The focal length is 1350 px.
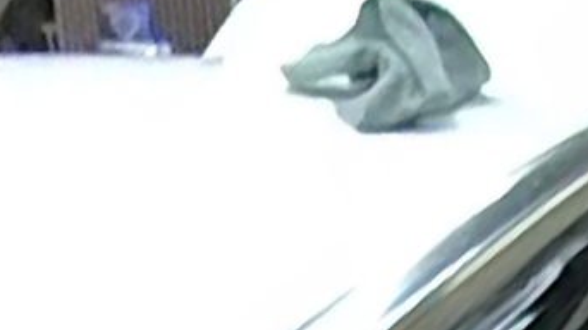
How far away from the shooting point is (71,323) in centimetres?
136.3

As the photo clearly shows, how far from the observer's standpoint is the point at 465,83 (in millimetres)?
1088

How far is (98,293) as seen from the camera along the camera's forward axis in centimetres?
134.1

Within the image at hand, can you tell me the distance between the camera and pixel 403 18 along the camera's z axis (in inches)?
41.41

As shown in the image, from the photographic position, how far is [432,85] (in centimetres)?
97.2

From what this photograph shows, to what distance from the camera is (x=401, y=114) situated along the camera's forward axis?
0.963 metres

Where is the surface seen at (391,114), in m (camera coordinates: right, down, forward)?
(0.069, -0.036, 0.963)

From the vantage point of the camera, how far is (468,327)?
2.258ft

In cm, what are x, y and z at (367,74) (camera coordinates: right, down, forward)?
(5.5, -6.8, 102.5)

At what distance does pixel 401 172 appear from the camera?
140.3 cm

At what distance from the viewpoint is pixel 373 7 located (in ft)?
3.529

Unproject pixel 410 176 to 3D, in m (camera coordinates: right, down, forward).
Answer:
(0.117, 0.011, 1.360)
